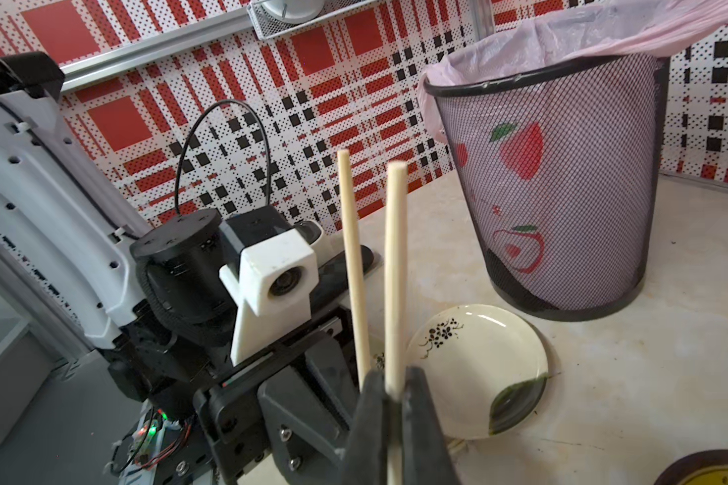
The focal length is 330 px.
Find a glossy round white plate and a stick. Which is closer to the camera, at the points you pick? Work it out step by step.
Glossy round white plate: pixel (479, 353), depth ≈ 38.1 cm
Stick: pixel (396, 373), depth ≈ 8.7 cm
Comparison: 8.7 < 38.1
Closer: stick
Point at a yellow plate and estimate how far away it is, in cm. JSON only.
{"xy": [713, 480], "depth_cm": 23.3}
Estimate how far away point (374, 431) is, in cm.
7.3
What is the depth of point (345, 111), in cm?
72.8
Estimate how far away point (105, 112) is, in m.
0.566
